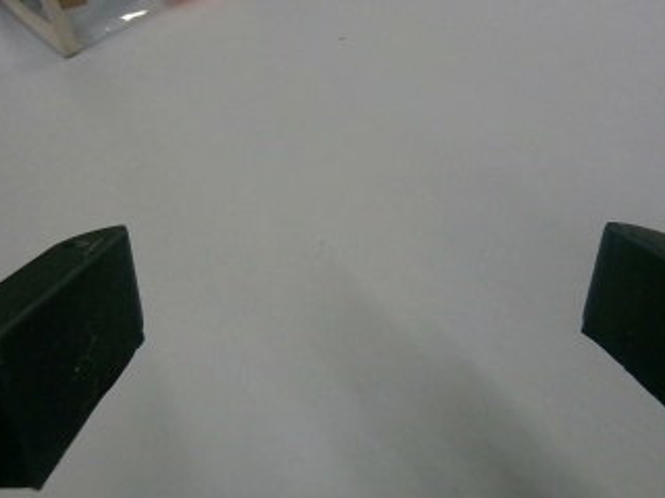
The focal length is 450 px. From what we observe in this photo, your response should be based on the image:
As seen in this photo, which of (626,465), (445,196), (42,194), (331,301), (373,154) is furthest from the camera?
(42,194)

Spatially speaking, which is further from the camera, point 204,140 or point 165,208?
point 204,140

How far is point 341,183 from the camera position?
20.0 centimetres

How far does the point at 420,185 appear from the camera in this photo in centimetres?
19.1

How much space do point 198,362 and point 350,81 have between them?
0.539ft

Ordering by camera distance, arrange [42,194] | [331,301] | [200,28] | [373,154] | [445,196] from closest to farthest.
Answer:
1. [331,301]
2. [445,196]
3. [373,154]
4. [42,194]
5. [200,28]

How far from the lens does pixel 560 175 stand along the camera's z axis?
7.19 inches

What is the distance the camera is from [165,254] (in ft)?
0.630

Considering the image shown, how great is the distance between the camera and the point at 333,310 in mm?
164

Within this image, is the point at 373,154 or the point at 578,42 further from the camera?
the point at 578,42

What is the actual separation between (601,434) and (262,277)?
4.80 inches

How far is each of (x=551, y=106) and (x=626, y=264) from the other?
15.2 cm

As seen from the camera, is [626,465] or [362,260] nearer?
[626,465]

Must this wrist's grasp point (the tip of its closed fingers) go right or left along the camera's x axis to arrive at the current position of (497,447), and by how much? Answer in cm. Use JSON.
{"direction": "right", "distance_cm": 3.9}

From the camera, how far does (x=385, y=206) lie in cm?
18.8

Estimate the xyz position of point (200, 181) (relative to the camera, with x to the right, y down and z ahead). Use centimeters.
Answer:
(-6.3, -3.2, 21.5)

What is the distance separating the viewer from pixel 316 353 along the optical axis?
155 mm

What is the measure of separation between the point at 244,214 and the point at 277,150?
0.041m

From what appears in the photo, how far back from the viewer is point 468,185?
7.37 inches

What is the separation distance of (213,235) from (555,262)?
0.444 ft

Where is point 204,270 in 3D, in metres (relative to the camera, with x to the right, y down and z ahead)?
(-0.052, 0.009, 0.183)

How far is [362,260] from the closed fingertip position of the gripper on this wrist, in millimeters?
62

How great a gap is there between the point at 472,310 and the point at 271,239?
84mm

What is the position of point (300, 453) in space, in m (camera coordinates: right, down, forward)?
(-0.010, 0.062, 0.136)

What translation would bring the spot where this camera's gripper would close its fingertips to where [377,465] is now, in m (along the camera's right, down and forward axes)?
(0.005, 0.057, 0.018)

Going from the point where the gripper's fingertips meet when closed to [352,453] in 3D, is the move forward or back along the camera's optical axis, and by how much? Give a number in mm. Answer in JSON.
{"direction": "forward", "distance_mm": 21}

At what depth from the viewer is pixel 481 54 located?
0.238m
